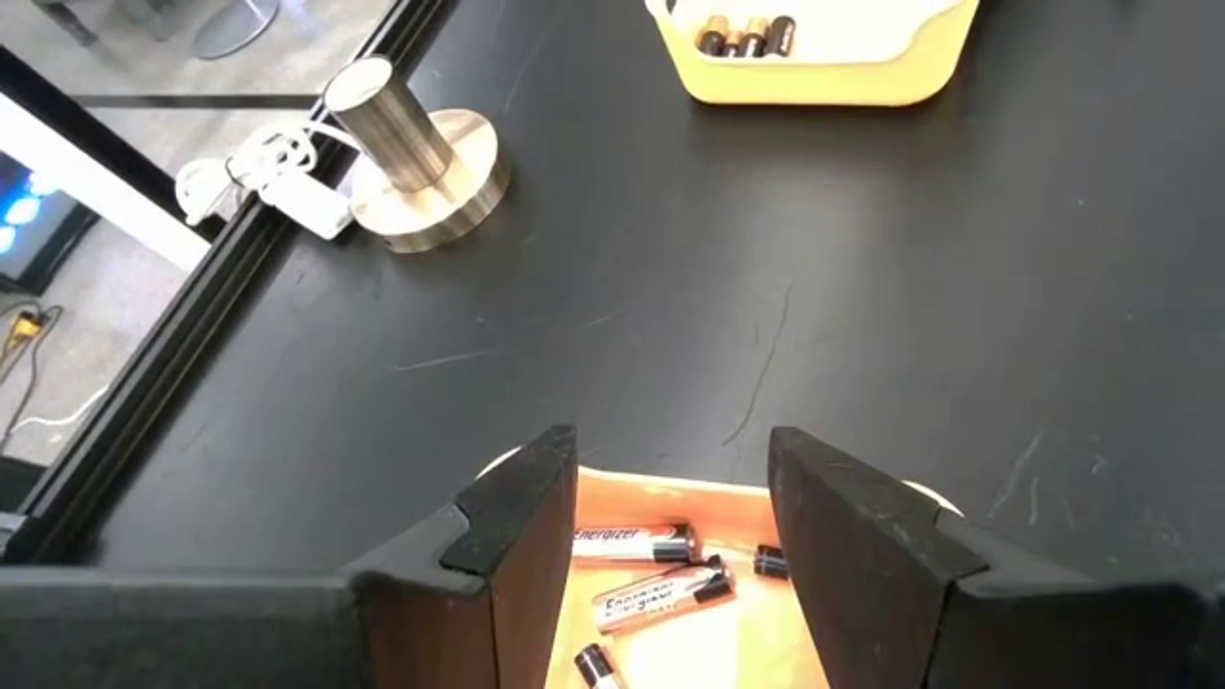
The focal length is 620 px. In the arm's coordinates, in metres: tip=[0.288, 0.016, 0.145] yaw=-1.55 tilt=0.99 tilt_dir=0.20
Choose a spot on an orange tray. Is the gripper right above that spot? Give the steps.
Orange tray: pixel (737, 644)
Spot straight below the gripper: (757, 628)
Offset right in the image ≈ -0.007 m
Offset up in the image ≈ -0.005 m
Image right, in the arm's axes = (cos(yaw), sin(yaw)) = (cos(-1.55), sin(-1.55)) = (0.021, -1.000)
Image up, in the arm's axes = (-sin(yaw), cos(yaw)) = (1.000, 0.021)
Move = offset right × image right + offset up × image up = -0.007 × (0.021, -1.000) + (-0.005) × (1.000, 0.021) = (-0.005, 0.007) m
Target = tip + move = (0.288, 0.016) + (-0.005, 0.007) = (0.283, 0.023) m
Distance to move = √((-0.005)² + 0.007²) = 0.009 m
Lined up (within 0.02 m)? 0.009 < 0.02, so yes
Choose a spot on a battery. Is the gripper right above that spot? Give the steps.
Battery: pixel (674, 592)
Spot straight below the gripper: (757, 628)
Offset right in the image ≈ -0.028 m
Offset up in the image ≈ 0.013 m
Image right, in the arm's axes = (cos(yaw), sin(yaw)) = (cos(-1.55), sin(-1.55)) = (0.021, -1.000)
Image up, in the arm's axes = (-sin(yaw), cos(yaw)) = (1.000, 0.021)
Move = offset right × image right + offset up × image up = -0.028 × (0.021, -1.000) + 0.013 × (1.000, 0.021) = (0.012, 0.028) m
Target = tip + move = (0.288, 0.016) + (0.012, 0.028) = (0.300, 0.044) m
Distance to move = √(0.012² + 0.028²) = 0.030 m
Lined up (within 0.02 m)? 0.030 ≥ 0.02, so no
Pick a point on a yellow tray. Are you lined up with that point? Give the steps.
Yellow tray: pixel (900, 54)
Spot straight below the gripper: (757, 628)
Offset right in the image ≈ 0.113 m
Offset up in the image ≈ 0.267 m
Image right, in the arm's axes = (cos(yaw), sin(yaw)) = (cos(-1.55), sin(-1.55)) = (0.021, -1.000)
Image up, in the arm's axes = (-sin(yaw), cos(yaw)) = (1.000, 0.021)
Move = offset right × image right + offset up × image up = 0.113 × (0.021, -1.000) + 0.267 × (1.000, 0.021) = (0.269, -0.107) m
Target = tip + move = (0.288, 0.016) + (0.269, -0.107) = (0.557, -0.091) m
Distance to move = √(0.269² + (-0.107)²) = 0.289 m
Lined up (within 0.02 m)? 0.289 ≥ 0.02, so no
